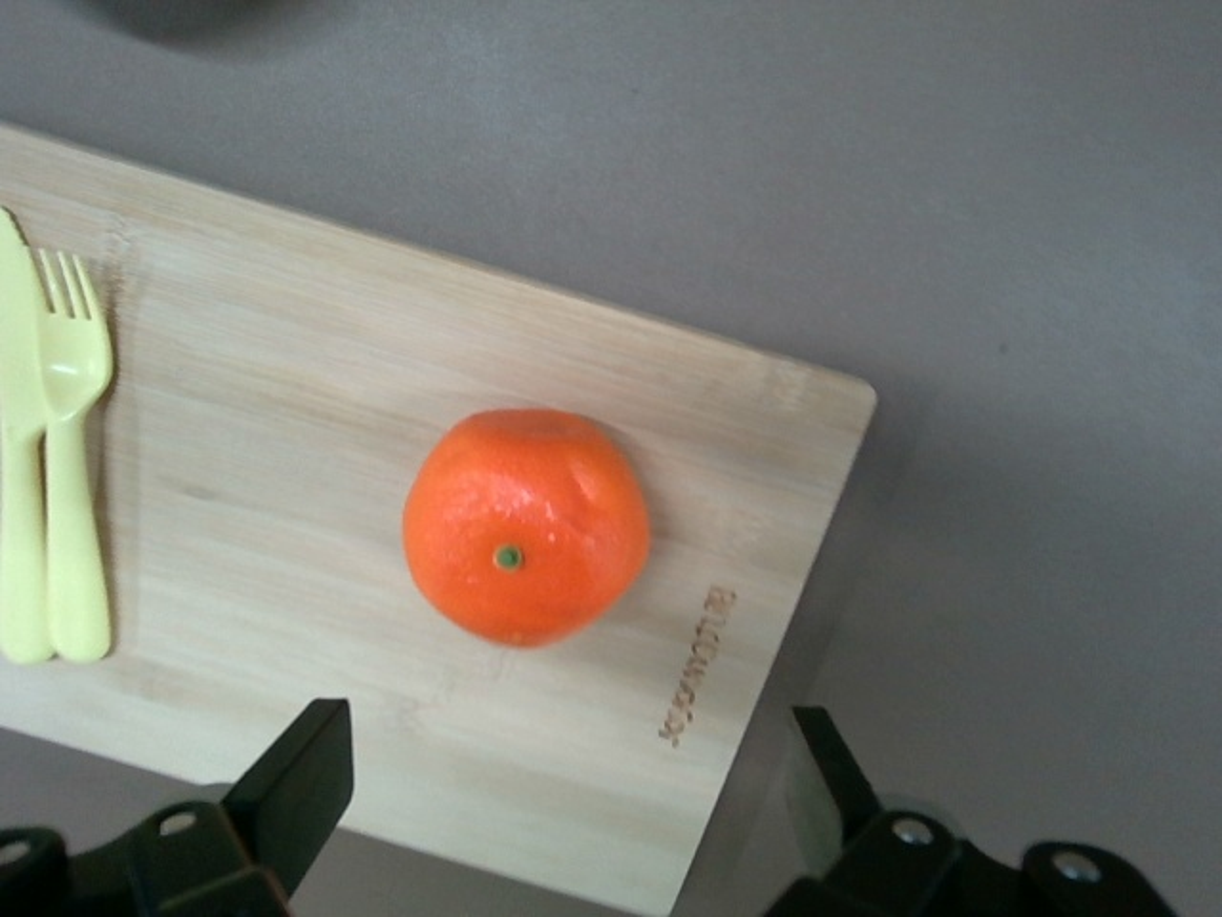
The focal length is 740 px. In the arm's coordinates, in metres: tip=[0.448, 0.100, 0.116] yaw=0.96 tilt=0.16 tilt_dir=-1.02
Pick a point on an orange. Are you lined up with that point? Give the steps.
Orange: pixel (524, 511)
Going straight down, the gripper lands at: (596, 622)
Error right in the picture ≈ -0.018 m
Error up in the picture ≈ 0.038 m
Picture right, in the arm's axes = (cos(yaw), sin(yaw)) = (cos(0.96), sin(0.96)) = (0.574, 0.819)
Picture up, in the arm's axes = (-sin(yaw), cos(yaw)) = (-0.819, 0.574)
Move = error right · picture right + error up · picture up = -0.018 · (0.574, 0.819) + 0.038 · (-0.819, 0.574) = (-0.041, 0.007) m
Target = tip + move = (0.448, 0.100) + (-0.041, 0.007) = (0.407, 0.107) m
Distance to move = √((-0.041)² + 0.007²) = 0.042 m
Lined up (within 0.02 m)? 0.042 ≥ 0.02, so no
